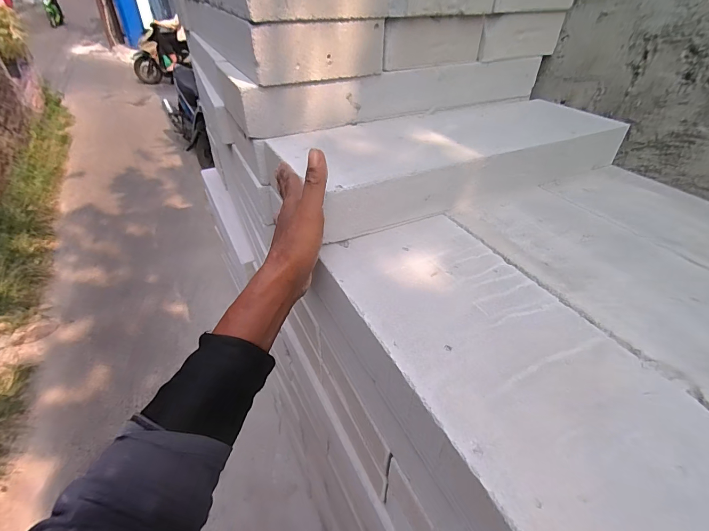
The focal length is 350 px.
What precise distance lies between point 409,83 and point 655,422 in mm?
555

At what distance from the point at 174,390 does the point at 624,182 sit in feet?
2.366

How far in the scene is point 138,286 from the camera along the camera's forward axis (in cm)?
210.5

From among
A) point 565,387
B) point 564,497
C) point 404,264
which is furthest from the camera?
point 404,264

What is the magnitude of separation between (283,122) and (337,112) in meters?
0.091

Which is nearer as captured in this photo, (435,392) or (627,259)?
(435,392)

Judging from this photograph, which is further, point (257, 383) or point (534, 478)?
point (257, 383)

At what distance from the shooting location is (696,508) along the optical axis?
22.2cm

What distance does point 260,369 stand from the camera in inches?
14.11

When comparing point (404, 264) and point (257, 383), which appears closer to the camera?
point (257, 383)

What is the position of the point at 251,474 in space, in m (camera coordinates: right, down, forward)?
(-0.398, 0.815, 1.389)

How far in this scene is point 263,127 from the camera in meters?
0.516

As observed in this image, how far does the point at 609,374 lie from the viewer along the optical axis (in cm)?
29.5

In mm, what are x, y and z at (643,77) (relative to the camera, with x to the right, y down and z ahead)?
(488, -318, 570)

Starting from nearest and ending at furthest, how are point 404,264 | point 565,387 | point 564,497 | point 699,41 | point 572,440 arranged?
1. point 564,497
2. point 572,440
3. point 565,387
4. point 404,264
5. point 699,41

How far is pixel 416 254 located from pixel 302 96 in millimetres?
296

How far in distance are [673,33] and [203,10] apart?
81.4 cm

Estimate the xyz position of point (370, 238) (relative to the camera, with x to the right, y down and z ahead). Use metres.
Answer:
(0.021, -0.035, 0.450)

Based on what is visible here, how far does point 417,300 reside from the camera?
14.45 inches

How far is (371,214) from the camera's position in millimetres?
444

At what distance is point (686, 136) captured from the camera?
542 millimetres

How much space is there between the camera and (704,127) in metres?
0.520

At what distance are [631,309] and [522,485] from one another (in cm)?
23.6
